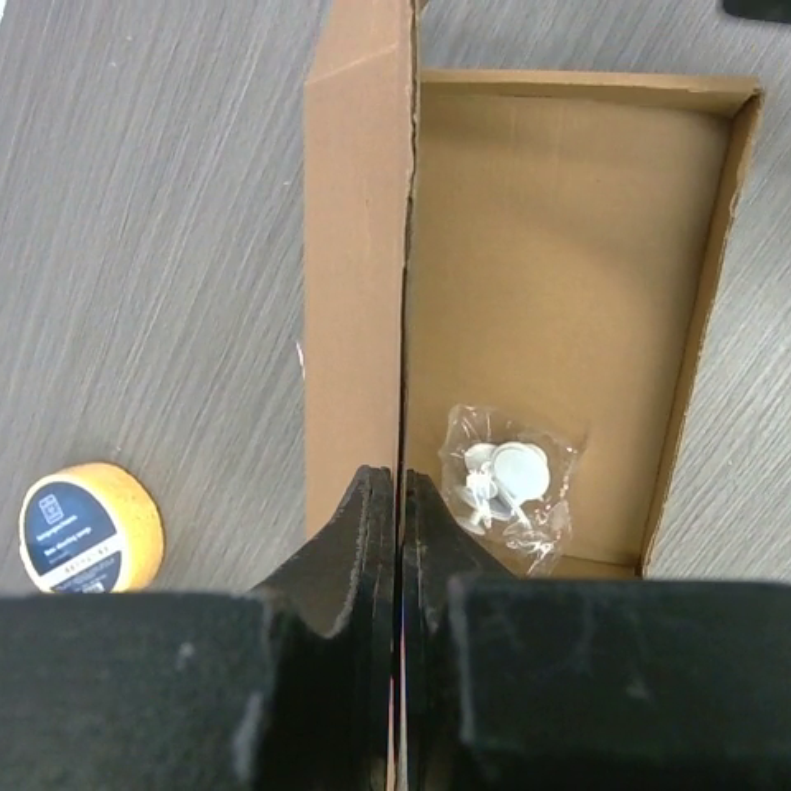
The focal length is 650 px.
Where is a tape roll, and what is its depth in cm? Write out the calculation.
Pixel: (91, 528)
Edge pixels: (20, 528), (160, 528)
Size in pixels = 160 - 20 = 140 px
Physical size: about 10.7 cm
Depth = focal length * physical size / size in pixels = 650 * 10.7 / 140 = 49.7 cm
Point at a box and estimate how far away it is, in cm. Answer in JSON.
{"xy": [516, 229], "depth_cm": 34.0}
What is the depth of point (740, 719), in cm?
3.0
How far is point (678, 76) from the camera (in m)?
0.27
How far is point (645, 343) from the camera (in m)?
0.34
